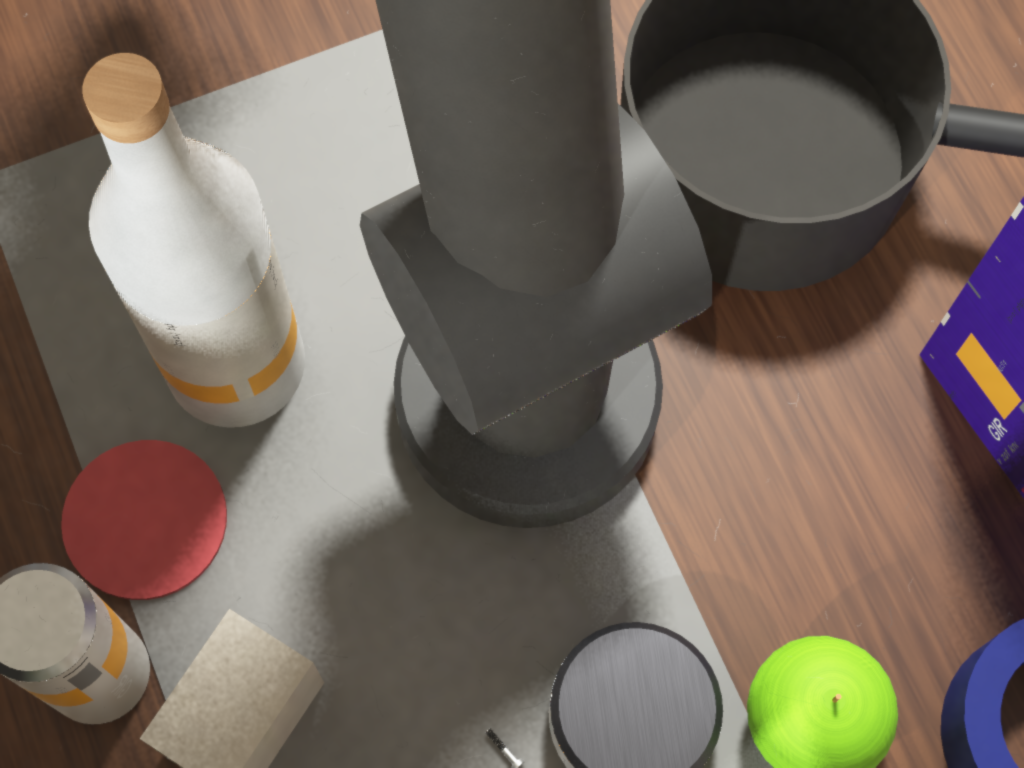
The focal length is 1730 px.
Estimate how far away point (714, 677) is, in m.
0.853
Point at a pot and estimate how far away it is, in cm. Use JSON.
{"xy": [797, 124], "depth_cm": 98.9}
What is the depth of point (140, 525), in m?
0.906
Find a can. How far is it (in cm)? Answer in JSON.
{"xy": [635, 701], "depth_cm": 84.6}
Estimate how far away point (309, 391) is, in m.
0.935
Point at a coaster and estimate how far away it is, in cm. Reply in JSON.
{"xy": [144, 520], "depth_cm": 90.6}
